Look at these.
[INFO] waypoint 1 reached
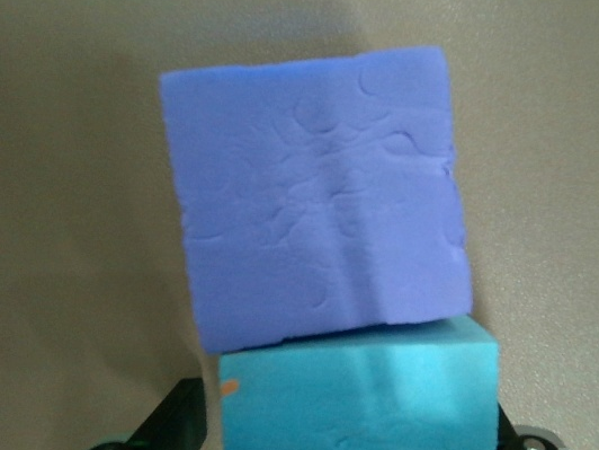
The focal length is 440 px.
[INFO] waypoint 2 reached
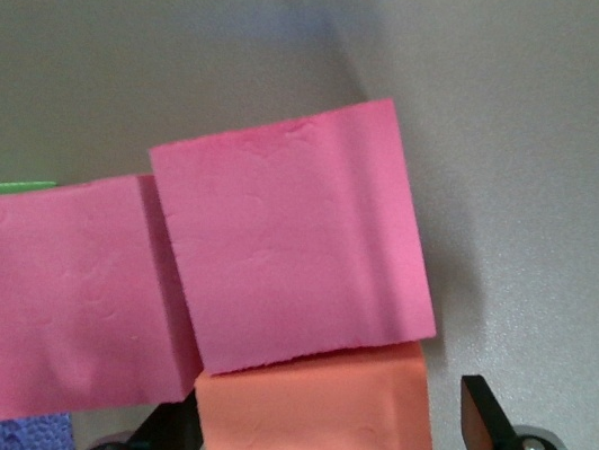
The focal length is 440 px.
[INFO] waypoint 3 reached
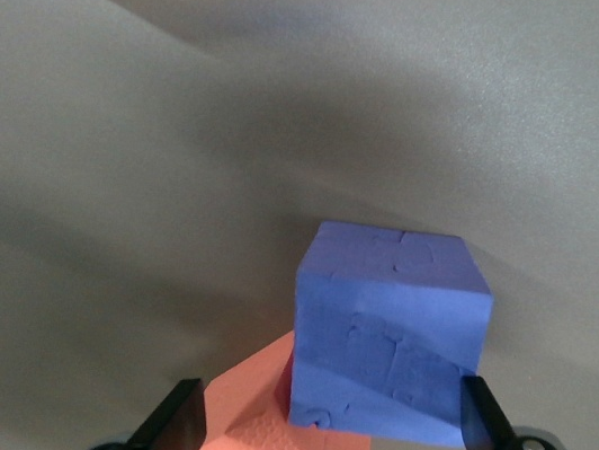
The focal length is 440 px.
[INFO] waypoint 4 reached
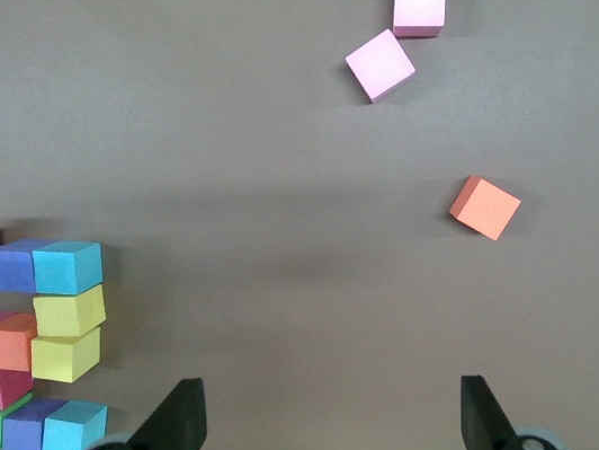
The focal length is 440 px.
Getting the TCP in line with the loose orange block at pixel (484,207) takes 0.17 m right and 0.03 m up.
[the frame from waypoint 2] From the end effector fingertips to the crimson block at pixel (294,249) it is 0.08 m.
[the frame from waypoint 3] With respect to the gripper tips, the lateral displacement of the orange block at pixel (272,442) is 0.02 m left.
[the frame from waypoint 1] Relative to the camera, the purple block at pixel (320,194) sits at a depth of 0.09 m.
